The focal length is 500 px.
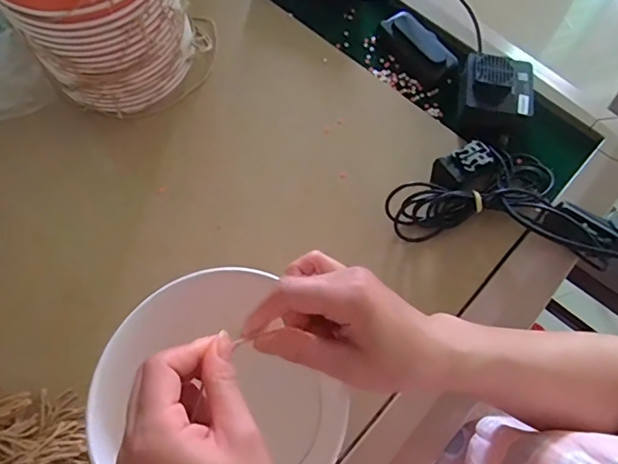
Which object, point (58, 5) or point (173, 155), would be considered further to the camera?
point (173, 155)

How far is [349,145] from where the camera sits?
1.775ft

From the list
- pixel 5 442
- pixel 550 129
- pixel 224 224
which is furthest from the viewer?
pixel 550 129

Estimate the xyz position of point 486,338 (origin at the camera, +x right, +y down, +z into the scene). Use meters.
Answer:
(0.119, 0.072, 0.333)

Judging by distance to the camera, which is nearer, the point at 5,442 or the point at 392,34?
the point at 5,442

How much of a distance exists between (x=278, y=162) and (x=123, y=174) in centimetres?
16.6

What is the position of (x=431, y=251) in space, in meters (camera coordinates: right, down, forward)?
(0.123, 0.019, 0.495)

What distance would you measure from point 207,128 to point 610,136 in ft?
1.487

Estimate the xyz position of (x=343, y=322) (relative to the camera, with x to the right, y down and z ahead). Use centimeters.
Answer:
(2.0, 5.1, 28.1)

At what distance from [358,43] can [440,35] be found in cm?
10.0

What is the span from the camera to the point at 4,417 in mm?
420

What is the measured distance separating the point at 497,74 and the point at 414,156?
0.123 m

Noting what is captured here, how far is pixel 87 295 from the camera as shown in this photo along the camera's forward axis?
48.6 centimetres

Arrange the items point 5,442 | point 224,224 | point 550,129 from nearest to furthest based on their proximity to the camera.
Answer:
point 5,442
point 224,224
point 550,129

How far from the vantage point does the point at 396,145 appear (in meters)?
0.541

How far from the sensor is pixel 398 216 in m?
0.498

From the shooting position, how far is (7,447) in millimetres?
408

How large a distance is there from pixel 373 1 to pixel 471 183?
29.3cm

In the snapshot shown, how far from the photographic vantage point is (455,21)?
1.940 ft

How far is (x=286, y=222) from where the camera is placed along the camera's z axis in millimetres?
506

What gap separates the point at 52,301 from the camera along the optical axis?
0.487m

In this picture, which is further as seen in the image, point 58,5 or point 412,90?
point 412,90

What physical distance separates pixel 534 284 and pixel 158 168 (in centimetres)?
41.2
